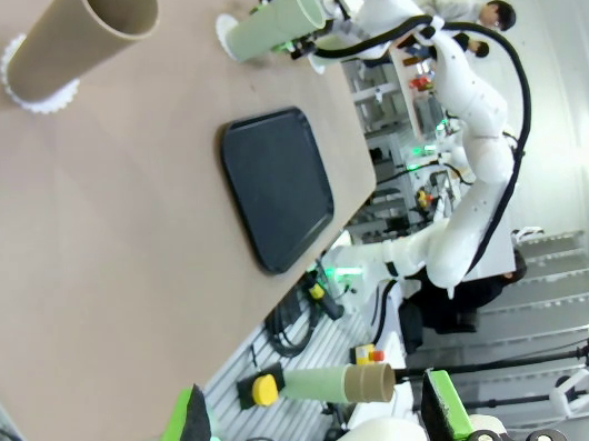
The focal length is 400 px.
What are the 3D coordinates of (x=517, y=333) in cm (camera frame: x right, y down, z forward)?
(245.6, 121.7, 386.4)

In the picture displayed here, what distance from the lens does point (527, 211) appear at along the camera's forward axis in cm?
496.2

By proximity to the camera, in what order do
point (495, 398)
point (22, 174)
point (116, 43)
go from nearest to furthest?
point (116, 43)
point (22, 174)
point (495, 398)

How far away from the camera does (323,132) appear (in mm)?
975

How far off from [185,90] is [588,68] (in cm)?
451.6

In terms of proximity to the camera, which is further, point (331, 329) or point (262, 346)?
point (331, 329)

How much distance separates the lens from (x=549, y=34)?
4203 mm

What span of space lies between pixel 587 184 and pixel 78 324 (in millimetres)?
5431

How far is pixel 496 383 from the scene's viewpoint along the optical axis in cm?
328.8

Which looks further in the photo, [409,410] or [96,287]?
[409,410]

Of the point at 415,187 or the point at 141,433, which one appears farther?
the point at 415,187

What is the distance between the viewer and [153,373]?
419 mm

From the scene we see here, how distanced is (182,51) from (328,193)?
0.463 m

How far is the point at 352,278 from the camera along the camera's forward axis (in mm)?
1162

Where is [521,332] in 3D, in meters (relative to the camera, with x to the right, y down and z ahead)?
(2.495, 1.199, 3.833)

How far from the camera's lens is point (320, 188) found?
0.883m

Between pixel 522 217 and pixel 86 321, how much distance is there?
5.744 meters

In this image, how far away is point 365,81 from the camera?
422.7cm

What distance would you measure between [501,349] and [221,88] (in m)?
4.207

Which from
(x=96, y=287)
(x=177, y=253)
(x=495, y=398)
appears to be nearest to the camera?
(x=96, y=287)

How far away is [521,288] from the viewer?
4.480 metres

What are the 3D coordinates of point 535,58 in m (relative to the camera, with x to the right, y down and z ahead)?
(3.180, -2.197, 4.416)

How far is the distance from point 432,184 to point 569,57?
9.667 ft
